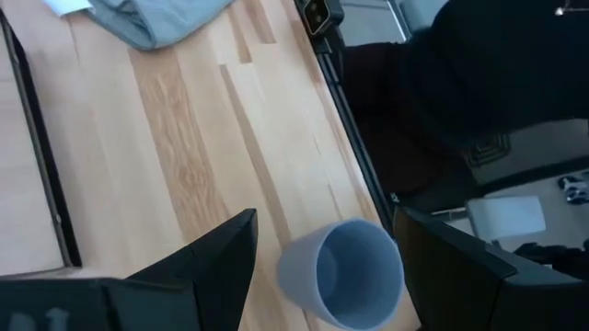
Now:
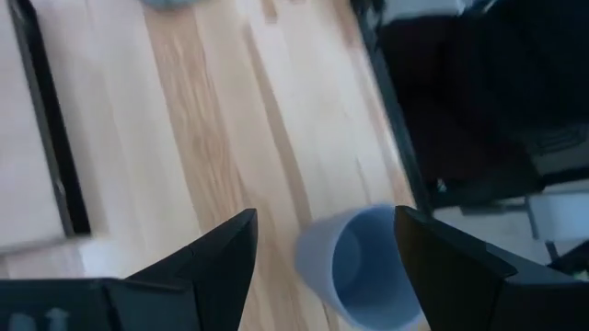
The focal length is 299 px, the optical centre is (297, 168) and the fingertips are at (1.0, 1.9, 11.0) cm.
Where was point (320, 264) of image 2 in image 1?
[304, 277]
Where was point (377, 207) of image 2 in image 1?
[351, 221]
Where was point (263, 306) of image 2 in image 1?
[250, 318]
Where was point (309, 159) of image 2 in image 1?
[286, 185]
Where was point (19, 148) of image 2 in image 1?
[19, 184]
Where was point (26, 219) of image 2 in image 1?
[25, 251]
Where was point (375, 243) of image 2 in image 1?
[349, 255]
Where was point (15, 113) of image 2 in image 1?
[15, 154]
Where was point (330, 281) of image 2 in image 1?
[316, 291]
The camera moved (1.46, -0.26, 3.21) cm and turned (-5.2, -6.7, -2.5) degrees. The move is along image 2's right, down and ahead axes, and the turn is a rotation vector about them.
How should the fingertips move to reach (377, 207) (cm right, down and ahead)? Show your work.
In image 1: (351, 221)
Lens distortion: small
With the camera's turn undone = (351, 221) rotated by (5.2, 6.7, 2.5) degrees = (385, 198)
Parallax in y = 198 − 207 = -9 px, too small to triangulate
Depth ≈ 21.8 cm
Right of the camera = (x − centre x) × depth ÷ focal length = (377 − 297) × 21.8 ÷ 299 = 5.8 cm
Down from the camera = (y − centre y) × depth ÷ focal length = (207 − 168) × 21.8 ÷ 299 = 2.8 cm
From the fingertips = (right, down, depth) − fingertips = (5.8, 2.8, 21.8) − (1.0, 1.9, 11.0) = (4.8, 0.9, 10.8) cm
Between the fingers? no
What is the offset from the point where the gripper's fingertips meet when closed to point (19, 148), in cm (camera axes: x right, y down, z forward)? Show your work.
In image 1: (19, 184)
Lens distortion: small
With the camera's turn undone = (19, 184) rotated by (5.2, 6.7, 2.5) degrees = (78, 146)
Parallax in x = 78 − 19 = 59 px
Pixels from centre = 78 − 297 = -219 px
Depth = (focal length × move right − pixels from centre × move ahead) ÷ parallax = (299 × 1.46 − (-219) × 3.21) ÷ 59 = (436.54 − (-702.99)) ÷ 59 = 1139.53 ÷ 59 = 19.3 cm
Right of the camera ≈ -18.2 cm
Down from the camera ≈ -1.3 cm
From the fingertips = (right, down, depth) − fingertips = (-18.2, -1.3, 19.3) − (1.0, 1.9, 11.0) = (-19.2, -3.2, 8.3) cm
Between the fingers? no
